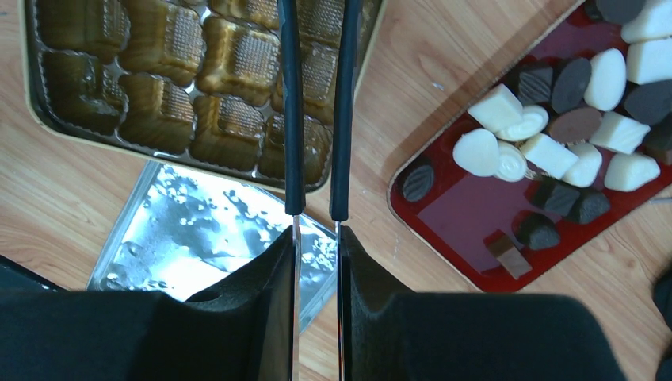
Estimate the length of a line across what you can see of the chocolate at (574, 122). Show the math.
Actual size ≈ 2.3 cm
Opposite edges: (571, 111), (579, 141)
Apparent size = √((579 − 571)² + (141 − 111)²) = 31 px
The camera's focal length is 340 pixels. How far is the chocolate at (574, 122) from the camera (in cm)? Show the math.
Depth = focal length × actual size ÷ apparent size = 340 × 2.3 ÷ 31 = 25.2 cm
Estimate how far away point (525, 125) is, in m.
0.244
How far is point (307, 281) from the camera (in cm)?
31.3
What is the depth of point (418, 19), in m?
0.230
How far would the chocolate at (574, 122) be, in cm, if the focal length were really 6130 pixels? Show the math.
Depth = focal length × actual size ÷ apparent size = 6130 × 2.3 ÷ 31 = 454.8 cm
